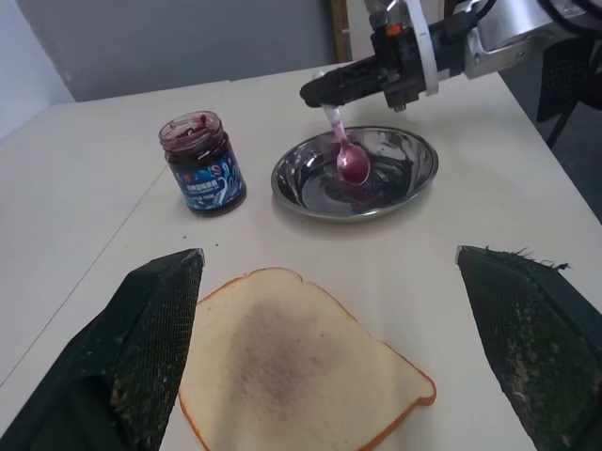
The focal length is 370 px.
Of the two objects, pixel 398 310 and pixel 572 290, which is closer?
pixel 572 290

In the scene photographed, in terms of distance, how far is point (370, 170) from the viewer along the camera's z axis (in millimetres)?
338

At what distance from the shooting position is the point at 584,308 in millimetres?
64

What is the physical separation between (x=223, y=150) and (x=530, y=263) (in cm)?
27.1

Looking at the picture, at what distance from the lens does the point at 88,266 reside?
317 mm

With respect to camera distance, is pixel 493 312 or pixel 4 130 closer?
pixel 493 312

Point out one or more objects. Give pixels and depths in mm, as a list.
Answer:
- spoon [351, 162]: 329 mm

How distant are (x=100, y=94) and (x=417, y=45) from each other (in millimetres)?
734

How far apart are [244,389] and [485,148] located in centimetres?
29.7

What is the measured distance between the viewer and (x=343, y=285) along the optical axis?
250 millimetres

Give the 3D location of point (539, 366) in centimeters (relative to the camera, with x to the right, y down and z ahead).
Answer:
(4.4, 2.6, 6.8)

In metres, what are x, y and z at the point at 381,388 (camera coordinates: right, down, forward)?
(0.040, 0.081, 0.186)

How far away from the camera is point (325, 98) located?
1.095 feet

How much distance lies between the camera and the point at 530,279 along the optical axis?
0.235 ft

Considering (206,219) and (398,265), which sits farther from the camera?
(206,219)

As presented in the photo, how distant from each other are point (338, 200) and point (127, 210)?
216 millimetres

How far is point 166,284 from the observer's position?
0.075 m

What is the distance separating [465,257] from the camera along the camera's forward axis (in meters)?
0.099
